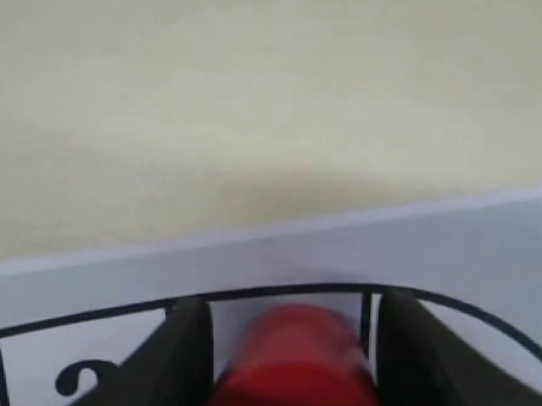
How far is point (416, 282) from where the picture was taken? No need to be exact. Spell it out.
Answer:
six inches
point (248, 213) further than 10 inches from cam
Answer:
no
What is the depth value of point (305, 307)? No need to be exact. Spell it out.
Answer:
six inches
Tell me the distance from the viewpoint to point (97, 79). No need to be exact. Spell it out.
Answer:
six inches
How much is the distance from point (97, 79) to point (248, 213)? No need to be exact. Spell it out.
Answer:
two inches
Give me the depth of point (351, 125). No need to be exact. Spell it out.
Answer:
six inches
